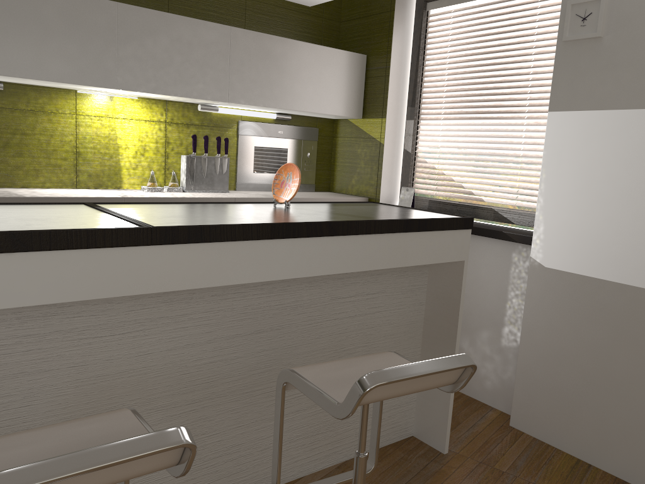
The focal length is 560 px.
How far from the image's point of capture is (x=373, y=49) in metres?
3.83

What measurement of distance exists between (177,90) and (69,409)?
6.30 feet

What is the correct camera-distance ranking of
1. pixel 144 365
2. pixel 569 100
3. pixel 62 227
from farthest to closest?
pixel 569 100 → pixel 144 365 → pixel 62 227

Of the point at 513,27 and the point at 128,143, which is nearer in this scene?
the point at 128,143

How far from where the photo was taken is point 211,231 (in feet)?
5.61

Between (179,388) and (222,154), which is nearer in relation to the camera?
(179,388)

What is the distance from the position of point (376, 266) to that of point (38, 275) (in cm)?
119

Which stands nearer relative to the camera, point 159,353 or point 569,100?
point 159,353

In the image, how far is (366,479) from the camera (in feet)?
7.88

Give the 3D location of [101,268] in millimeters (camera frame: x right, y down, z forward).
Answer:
(-604, 73, 1529)

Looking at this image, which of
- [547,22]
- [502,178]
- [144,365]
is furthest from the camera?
[547,22]

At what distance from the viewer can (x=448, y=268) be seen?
258cm

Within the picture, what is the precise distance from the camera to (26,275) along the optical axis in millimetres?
1417

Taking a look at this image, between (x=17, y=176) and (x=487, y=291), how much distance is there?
8.70ft

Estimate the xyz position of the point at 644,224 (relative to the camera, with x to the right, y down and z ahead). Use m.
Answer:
(1.39, -0.07, 2.41)

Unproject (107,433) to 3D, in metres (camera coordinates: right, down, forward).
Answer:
(-0.47, 0.42, 1.21)

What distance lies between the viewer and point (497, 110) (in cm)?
332

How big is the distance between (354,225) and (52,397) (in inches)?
44.8

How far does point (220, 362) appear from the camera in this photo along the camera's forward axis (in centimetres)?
205

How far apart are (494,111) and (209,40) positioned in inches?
67.5

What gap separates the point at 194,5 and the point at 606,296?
2.81 m

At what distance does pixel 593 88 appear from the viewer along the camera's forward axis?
8.39ft

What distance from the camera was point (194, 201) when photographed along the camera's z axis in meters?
3.12
